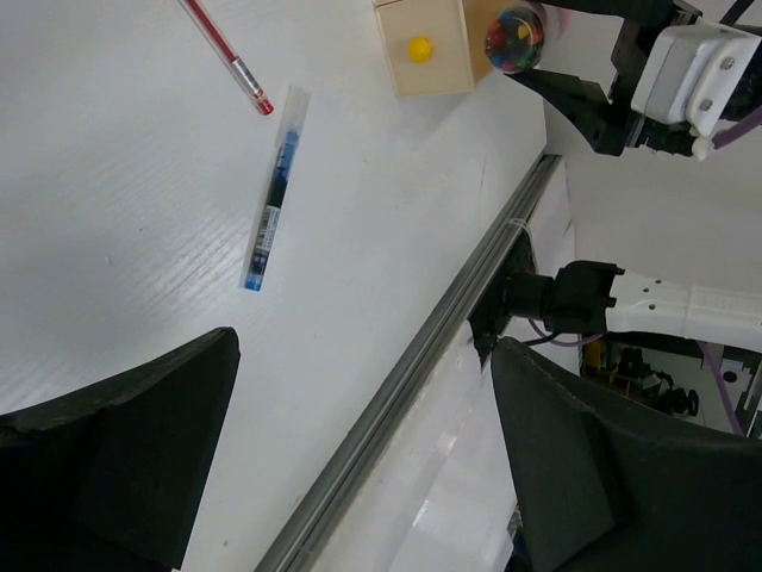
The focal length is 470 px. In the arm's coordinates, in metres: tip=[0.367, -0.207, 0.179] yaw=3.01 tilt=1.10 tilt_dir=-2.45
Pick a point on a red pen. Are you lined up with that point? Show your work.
Red pen: pixel (236, 66)
Where the gripper would land if it went straight down: (122, 288)
Gap right in the image ≈ 0.072 m
Gap up in the image ≈ 0.127 m
Image right, in the arm's axes = (cos(yaw), sin(yaw)) = (cos(3.01), sin(3.01)) = (-0.991, 0.131)
Image up, in the arm's axes = (-sin(yaw), cos(yaw)) = (-0.131, -0.991)
Move = gap right · image right + gap up · image up = 0.072 · (-0.991, 0.131) + 0.127 · (-0.131, -0.991) = (-0.088, -0.116) m
Target = tip + move = (0.367, -0.207) + (-0.088, -0.116) = (0.279, -0.323) m
Distance to move = √((-0.088)² + (-0.116)²) = 0.146 m
Lined up (within 0.02 m)? 0.146 ≥ 0.02, so no
